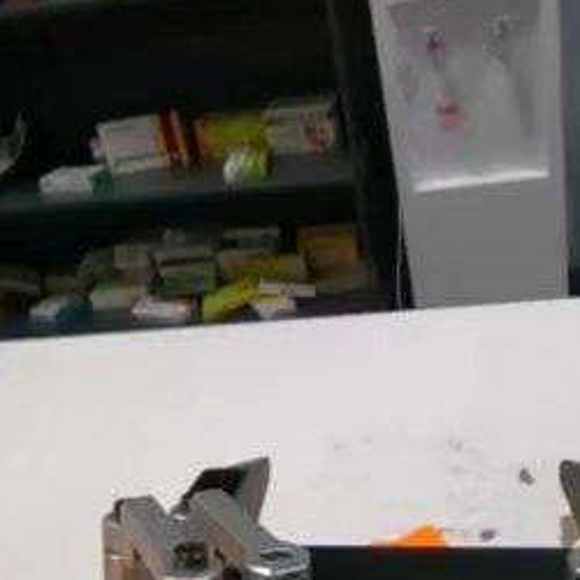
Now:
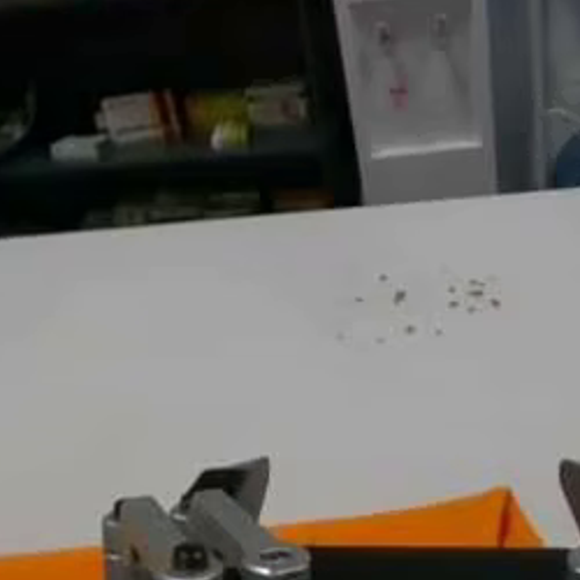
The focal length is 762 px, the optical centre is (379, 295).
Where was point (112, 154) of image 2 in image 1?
[110, 188]
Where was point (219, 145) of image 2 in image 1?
[233, 175]
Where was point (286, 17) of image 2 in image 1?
[312, 24]
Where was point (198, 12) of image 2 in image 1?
[208, 22]
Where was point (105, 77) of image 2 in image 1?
[102, 98]
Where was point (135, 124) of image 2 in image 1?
[137, 152]
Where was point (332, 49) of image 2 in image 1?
[365, 62]
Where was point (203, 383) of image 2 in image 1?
out of view
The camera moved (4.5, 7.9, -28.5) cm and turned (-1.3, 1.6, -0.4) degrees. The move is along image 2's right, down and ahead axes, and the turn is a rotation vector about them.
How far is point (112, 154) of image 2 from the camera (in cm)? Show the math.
In image 1: (110, 188)
Lens distortion: small
With the camera's turn undone = (110, 188) rotated by (1.3, -1.6, 0.4) degrees = (86, 167)
Shift in x = 86 - 112 = -26 px
Pixels from centre = 86 - 379 = -293 px
Depth = (focal length * move right - pixels from centre * move ahead) / shift = (762 * 4.5 - (-293) * (-28.5)) / (-26) = (3429 - 8350.5) / (-26) = -4921.5 / (-26) = 189.3 cm
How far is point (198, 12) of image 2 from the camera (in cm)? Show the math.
In image 1: (208, 22)
Lens distortion: small
With the camera's turn undone = (208, 22) rotated by (1.3, -1.6, 0.4) degrees = (186, -1)
Shift in y = -1 - 12 = -13 px
Pixels from centre = -1 - 295 = -296 px
Depth = (focal length * move down - pixels from centre * move ahead) / shift = (762 * 7.9 - (-296) * (-28.5)) / (-13) = (6019.8 - 8436) / (-13) = -2416.2 / (-13) = 185.9 cm
